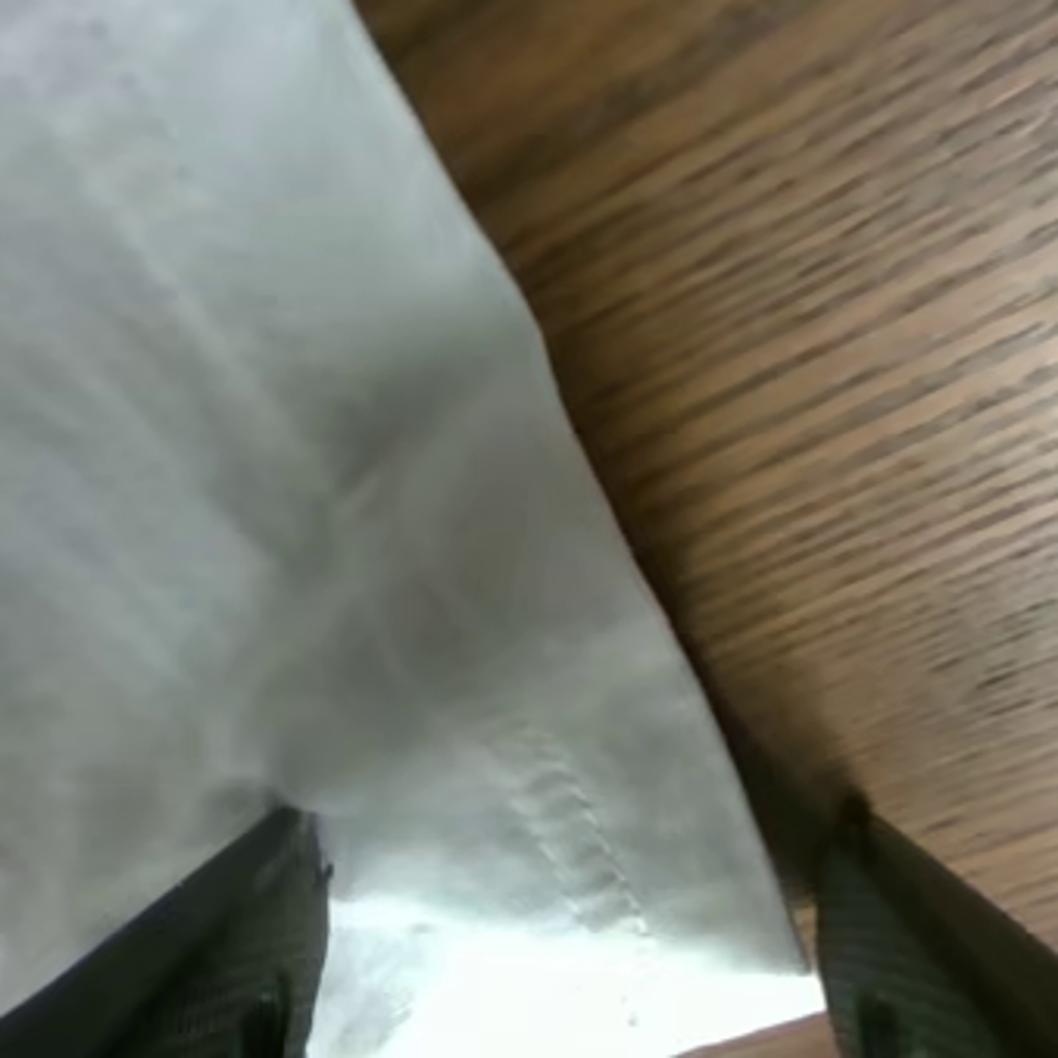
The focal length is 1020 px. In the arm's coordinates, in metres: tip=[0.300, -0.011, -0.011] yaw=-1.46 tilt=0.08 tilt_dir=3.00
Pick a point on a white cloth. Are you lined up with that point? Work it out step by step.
White cloth: at (95, 522)
Where the gripper would land: (566, 864)
Offset right in the picture ≈ -0.037 m
Offset up in the picture ≈ 0.035 m
Picture right, in the arm's axes = (cos(yaw), sin(yaw)) = (cos(-1.46), sin(-1.46)) = (0.111, -0.994)
Picture up, in the arm's axes = (-sin(yaw), cos(yaw)) = (0.994, 0.111)
Move = offset right · picture right + offset up · picture up = -0.037 · (0.111, -0.994) + 0.035 · (0.994, 0.111) = (0.031, 0.041) m
Target = tip + move = (0.300, -0.011) + (0.031, 0.041) = (0.331, 0.030) m
Distance to move = √(0.031² + 0.041²) = 0.051 m
Lined up (within 0.02 m)? 0.051 ≥ 0.02, so no
